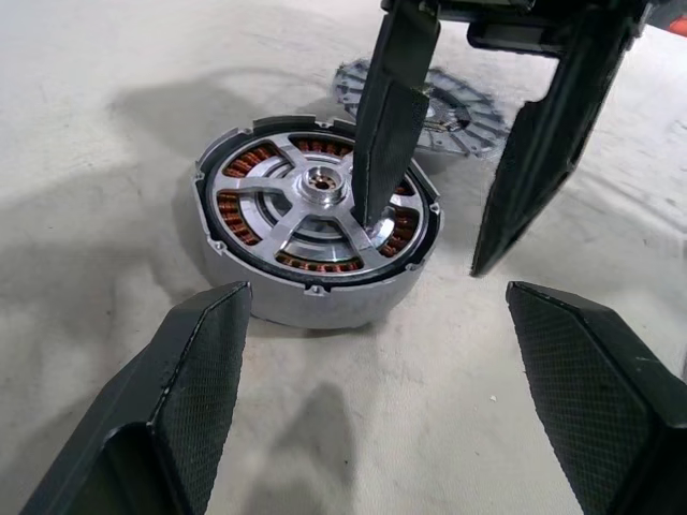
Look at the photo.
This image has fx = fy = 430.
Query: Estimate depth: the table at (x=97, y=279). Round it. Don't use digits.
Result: Fifteen centimetres.
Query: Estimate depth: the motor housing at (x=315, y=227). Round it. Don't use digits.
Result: Fifteen centimetres.
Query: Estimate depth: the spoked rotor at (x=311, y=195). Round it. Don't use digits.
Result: Sixteen centimetres.
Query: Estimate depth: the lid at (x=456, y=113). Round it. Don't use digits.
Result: Twenty-four centimetres.
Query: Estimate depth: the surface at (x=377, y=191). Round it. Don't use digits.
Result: Fourteen centimetres.
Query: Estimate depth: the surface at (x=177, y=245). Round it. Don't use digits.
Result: Seventeen centimetres.
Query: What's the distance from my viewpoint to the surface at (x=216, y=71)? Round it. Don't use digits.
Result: Twenty-five centimetres.
